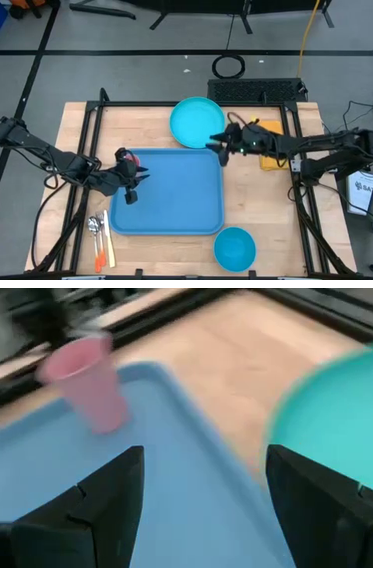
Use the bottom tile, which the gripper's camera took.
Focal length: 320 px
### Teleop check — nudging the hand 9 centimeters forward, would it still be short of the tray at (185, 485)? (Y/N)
Y.

